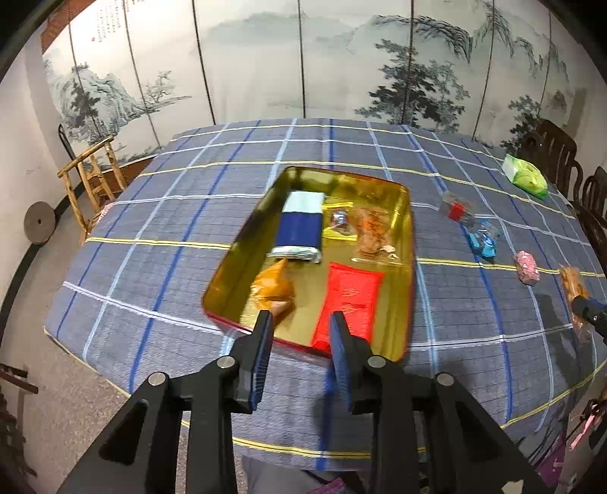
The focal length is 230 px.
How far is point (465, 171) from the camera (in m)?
0.411
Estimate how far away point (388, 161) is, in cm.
42.1
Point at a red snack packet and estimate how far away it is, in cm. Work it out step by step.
Location: (353, 288)
Endpoints: (323, 305), (374, 316)
Size in pixels = √((374 - 323)² + (316 - 305)²) = 52 px
Physical size ≈ 5.1 cm
Depth = focal length · physical size / size in pixels = 230 · 5.1 / 52 = 22.6 cm
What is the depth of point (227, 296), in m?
0.233
